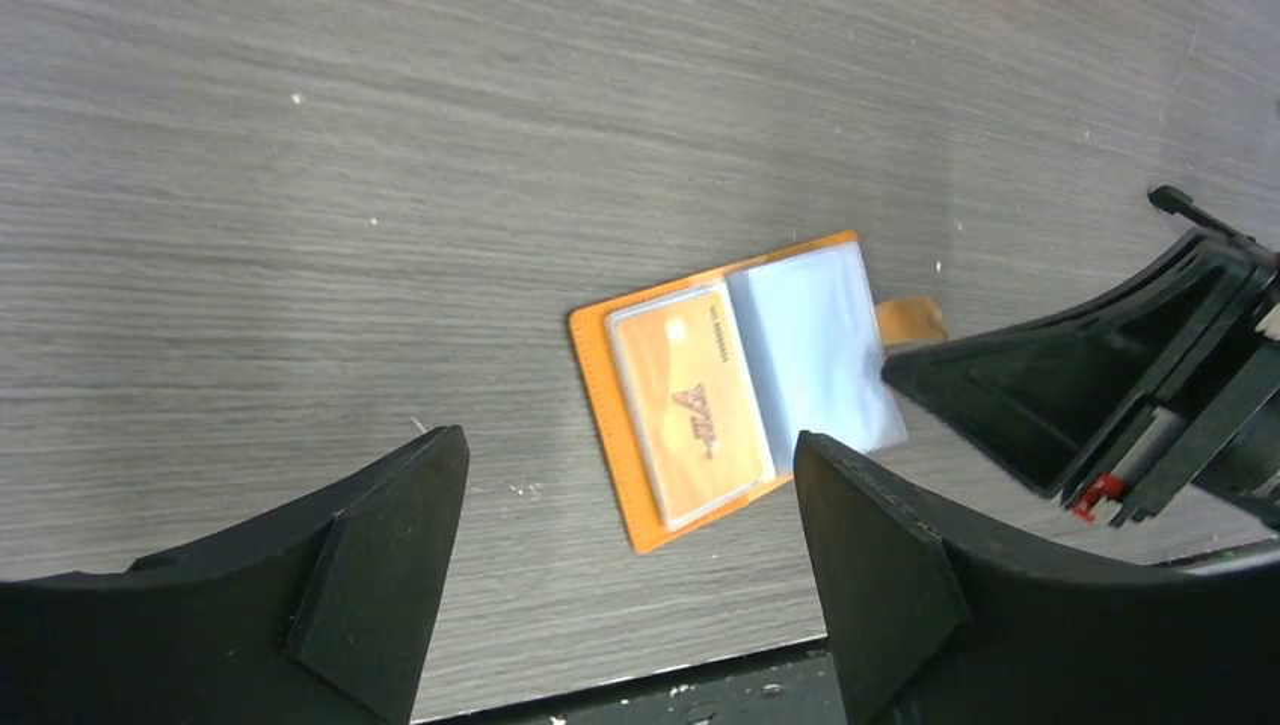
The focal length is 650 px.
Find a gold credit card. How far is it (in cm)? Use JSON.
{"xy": [673, 336], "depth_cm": 27.4}
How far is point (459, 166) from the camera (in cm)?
23.9
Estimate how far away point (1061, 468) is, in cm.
24.2
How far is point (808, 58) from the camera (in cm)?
31.4
